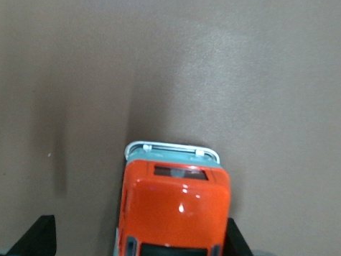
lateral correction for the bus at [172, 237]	right
